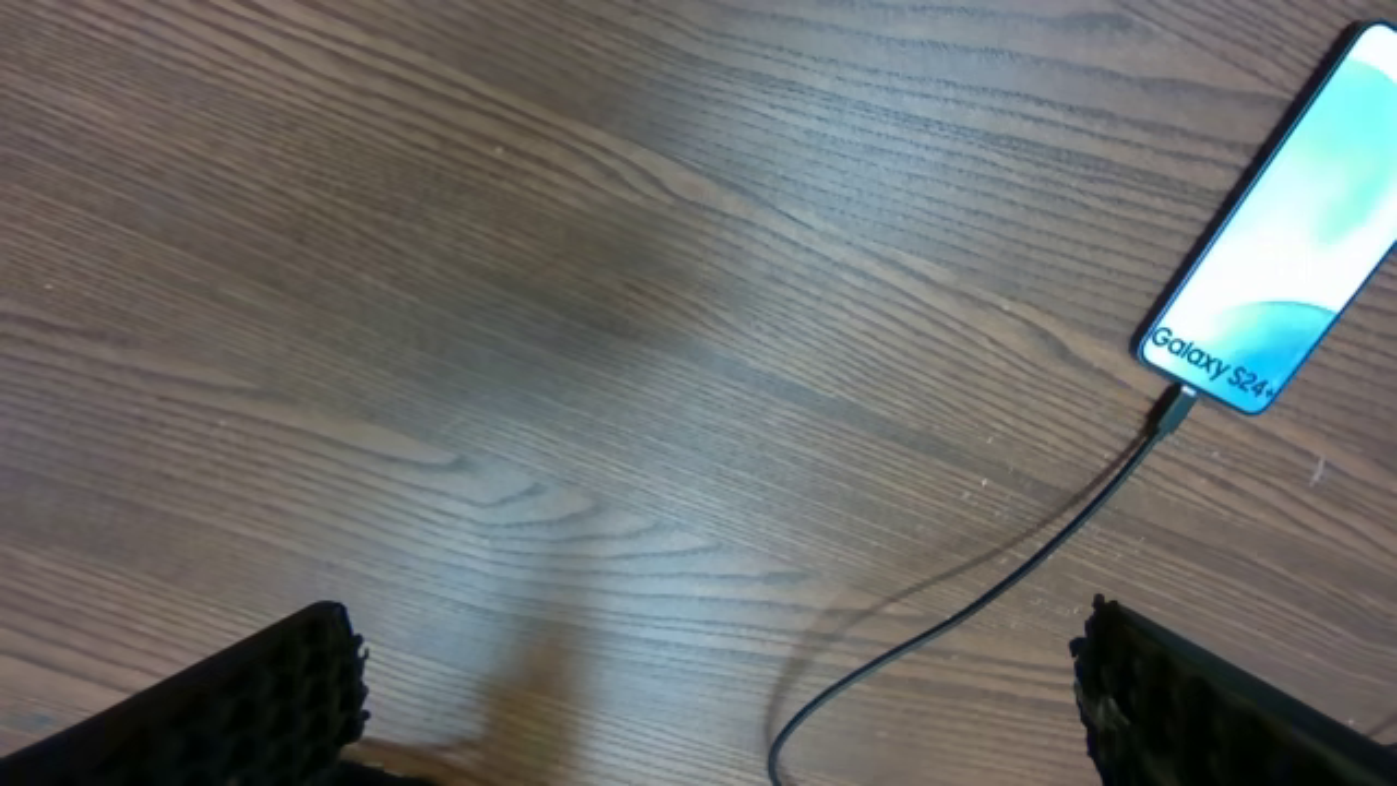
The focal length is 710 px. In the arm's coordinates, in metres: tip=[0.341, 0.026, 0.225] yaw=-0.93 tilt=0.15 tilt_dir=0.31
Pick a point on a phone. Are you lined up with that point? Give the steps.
Phone: pixel (1288, 258)
Going straight down, the gripper lands at: (672, 308)
Error right in the picture: about 0.272 m
Error up in the picture: about 0.027 m
Picture right, in the arm's axes = (cos(yaw), sin(yaw)) = (cos(-0.93), sin(-0.93)) = (0.598, -0.802)
Picture up, in the arm's axes = (-sin(yaw), cos(yaw)) = (0.802, 0.598)
Move = error right * picture right + error up * picture up = 0.272 * (0.598, -0.802) + 0.027 * (0.802, 0.598) = (0.184, -0.202) m
New position = tip + move = (0.341, 0.026) + (0.184, -0.202) = (0.525, -0.176) m
Distance to move = sqrt(0.184^2 + (-0.202)^2) = 0.273 m
Lined up (within 0.02 m)? 0.273 >= 0.02, so no
